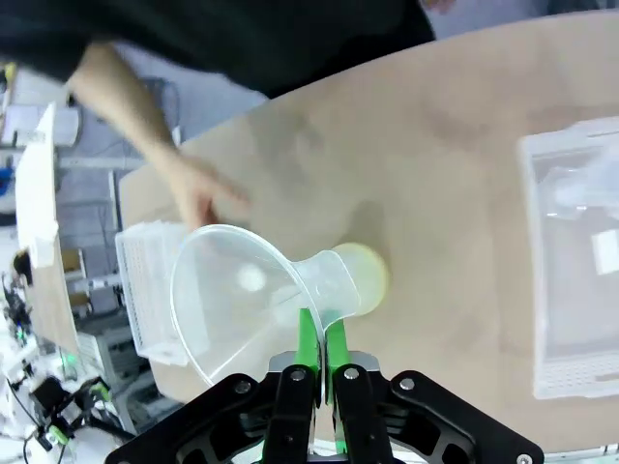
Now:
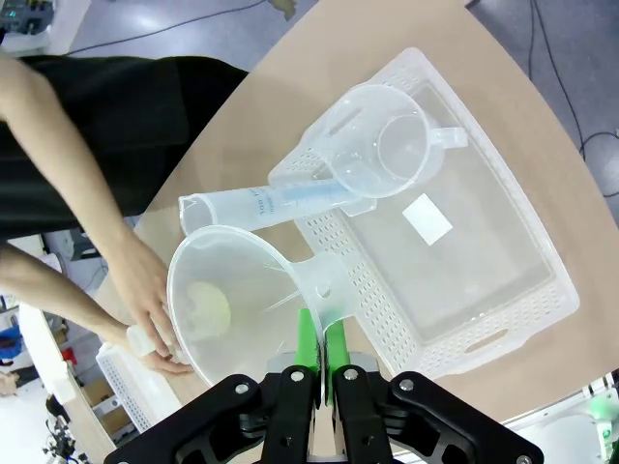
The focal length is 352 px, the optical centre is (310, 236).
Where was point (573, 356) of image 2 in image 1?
out of view
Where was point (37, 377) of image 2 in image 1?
[10, 226]
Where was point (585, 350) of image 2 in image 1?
out of view
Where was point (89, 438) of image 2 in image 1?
[48, 311]
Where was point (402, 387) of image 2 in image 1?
on the gripper
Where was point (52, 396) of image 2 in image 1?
[25, 254]
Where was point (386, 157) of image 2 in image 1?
[599, 180]
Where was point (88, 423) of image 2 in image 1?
[54, 296]
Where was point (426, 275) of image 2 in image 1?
[582, 299]
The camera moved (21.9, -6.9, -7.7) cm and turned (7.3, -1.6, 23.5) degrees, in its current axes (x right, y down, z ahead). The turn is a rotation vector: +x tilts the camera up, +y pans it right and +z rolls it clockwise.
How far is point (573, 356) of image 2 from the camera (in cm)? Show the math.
Same point in image 1: out of view, so can't triangulate
Depth by eye ~ 31.6 cm
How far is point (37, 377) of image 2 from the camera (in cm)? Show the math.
Same point in image 1: (10, 226)
Lens distortion: too large to triangulate
Depth by eye ~ 317.4 cm
